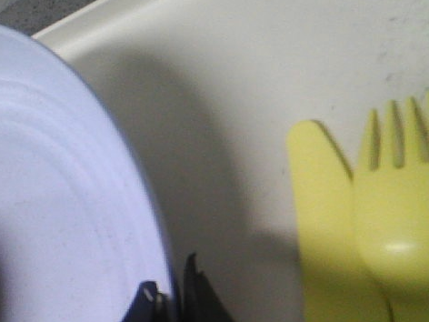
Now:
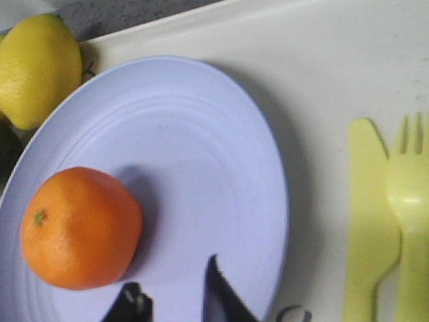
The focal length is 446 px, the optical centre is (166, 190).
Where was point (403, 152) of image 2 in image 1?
[374, 166]
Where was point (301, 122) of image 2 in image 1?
[227, 136]
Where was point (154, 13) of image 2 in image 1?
[54, 20]
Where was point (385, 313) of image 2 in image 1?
out of view
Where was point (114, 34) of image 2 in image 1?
hidden
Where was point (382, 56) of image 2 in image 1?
[329, 26]
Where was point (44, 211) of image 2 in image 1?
out of view
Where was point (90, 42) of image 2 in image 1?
out of view
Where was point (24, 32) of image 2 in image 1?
out of view
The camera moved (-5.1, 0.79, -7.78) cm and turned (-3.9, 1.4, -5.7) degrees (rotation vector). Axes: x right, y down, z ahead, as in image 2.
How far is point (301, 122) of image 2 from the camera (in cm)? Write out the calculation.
In image 1: (227, 136)
Lens distortion: small
Without the rotation = (227, 136) rotated by (3.9, -1.4, 5.7) degrees = (223, 111)
Disparity in x = 223 − 301 = -78 px
Pixels from centre = 223 − 166 = 57 px
Depth = (focal length × move right − pixels from centre × move ahead) / disparity = (446 × (-5.1) − 57 × (-7.78)) / (-78) = (-2274.6 − (-443.46)) / (-78) = -1831.14 / (-78) = 23.5 cm
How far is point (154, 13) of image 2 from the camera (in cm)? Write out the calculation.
In image 1: (54, 20)
Lens distortion: small
Without the rotation = (54, 20) rotated by (3.9, -1.4, 5.7) degrees = (58, -28)
Disparity in x = 58 − 154 = -96 px
Pixels from centre = 58 − 166 = -108 px
Depth = (focal length × move right − pixels from centre × move ahead) / disparity = (446 × (-5.1) − (-108) × (-7.78)) / (-96) = (-2274.6 − 840.24) / (-96) = -3114.84 / (-96) = 32.4 cm
